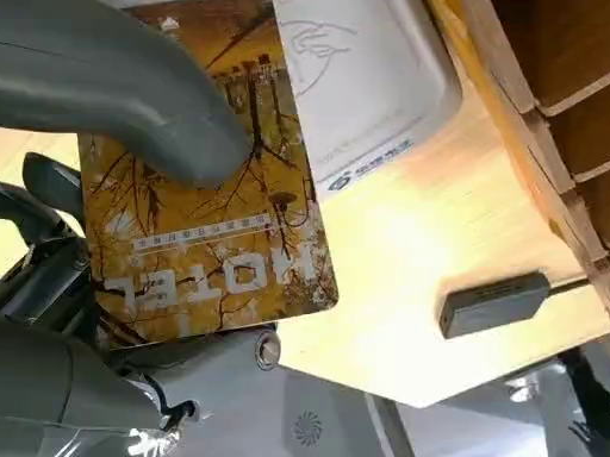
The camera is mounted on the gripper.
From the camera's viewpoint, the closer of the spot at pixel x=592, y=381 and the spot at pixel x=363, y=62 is the spot at pixel x=363, y=62.
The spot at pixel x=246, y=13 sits 13cm from the camera.
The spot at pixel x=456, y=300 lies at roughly 37cm from the camera.
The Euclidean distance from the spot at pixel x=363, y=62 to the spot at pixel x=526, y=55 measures 5cm.
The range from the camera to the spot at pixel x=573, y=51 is 12cm.
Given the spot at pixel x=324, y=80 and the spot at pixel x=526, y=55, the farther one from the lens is the spot at pixel x=324, y=80.
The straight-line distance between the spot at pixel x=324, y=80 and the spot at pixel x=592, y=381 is 211cm.
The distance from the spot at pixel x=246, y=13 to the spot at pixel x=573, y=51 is 8cm.
